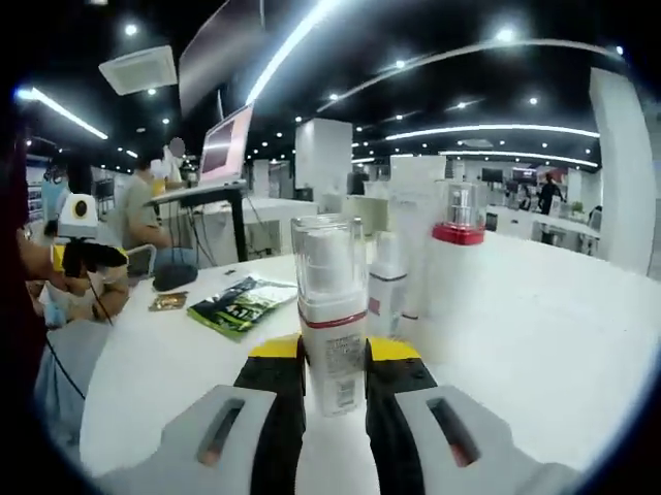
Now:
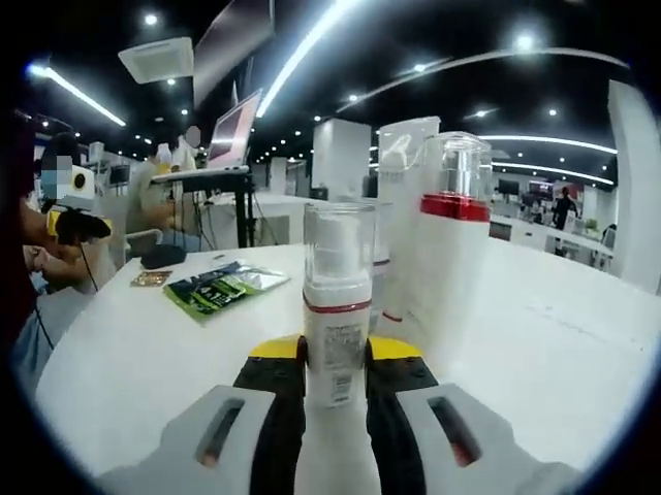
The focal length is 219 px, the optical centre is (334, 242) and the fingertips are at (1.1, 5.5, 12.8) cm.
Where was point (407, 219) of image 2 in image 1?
[417, 239]
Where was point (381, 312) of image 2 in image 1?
[400, 314]
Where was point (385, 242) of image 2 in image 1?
[402, 260]
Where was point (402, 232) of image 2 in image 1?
[415, 251]
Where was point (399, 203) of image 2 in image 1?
[410, 229]
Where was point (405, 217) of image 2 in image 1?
[415, 237]
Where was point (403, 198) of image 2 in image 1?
[411, 222]
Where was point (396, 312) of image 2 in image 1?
[412, 312]
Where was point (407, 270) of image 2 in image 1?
[421, 279]
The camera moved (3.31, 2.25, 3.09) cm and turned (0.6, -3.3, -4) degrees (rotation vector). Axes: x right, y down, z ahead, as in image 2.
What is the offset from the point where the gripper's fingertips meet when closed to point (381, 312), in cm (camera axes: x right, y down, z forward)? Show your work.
Match in image 1: (400, 314)
Lens distortion: too large to triangulate
Depth by eye ≈ 15.6 cm
Right of the camera ≈ 3.5 cm
Down from the camera ≈ 5.3 cm
Offset = (right, down, depth) - fingertips = (3.5, 5.3, 15.6) - (1.1, 5.5, 12.8) = (2.4, -0.2, 2.8) cm
Between the fingers? no
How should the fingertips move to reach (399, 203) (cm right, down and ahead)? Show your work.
Match in image 1: (410, 229)
Lens distortion: small
Corrected for the turn = (410, 229) rotated by (-0.6, 3.3, 4) degrees = (425, 237)
Disparity in y = 237 - 203 = 34 px
Pixels from centre = 237 - 242 = -5 px
Depth = (focal length × move down - pixels from centre × move ahead) / disparity = (219 × 2.25 - (-5) × 3.09) / 34 = (492.75 - (-15.45)) / 34 = 508.2 / 34 = 14.9 cm
Right of the camera ≈ 4.6 cm
Down from the camera ≈ -2.8 cm
Offset = (right, down, depth) - fingertips = (4.6, -2.8, 14.9) - (1.1, 5.5, 12.8) = (3.5, -8.3, 2.1) cm
Between the fingers? no
